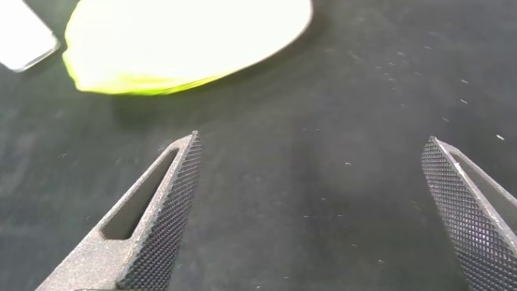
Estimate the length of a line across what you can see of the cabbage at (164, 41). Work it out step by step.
Real span: about 14.8 cm
Endpoints: (66, 41), (292, 41)
Apparent span = 292 - 66 = 226 px
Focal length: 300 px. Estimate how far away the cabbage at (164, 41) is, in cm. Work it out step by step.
Distance from the camera = focal length * real span / apparent span = 300 * 14.8 / 226 = 19.6 cm
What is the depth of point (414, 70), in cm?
23.9
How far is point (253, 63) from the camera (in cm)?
21.8
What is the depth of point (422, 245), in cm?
18.9
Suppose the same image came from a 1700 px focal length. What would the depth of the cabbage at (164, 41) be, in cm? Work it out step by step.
Distance from the camera = focal length * real span / apparent span = 1700 * 14.8 / 226 = 111.3 cm
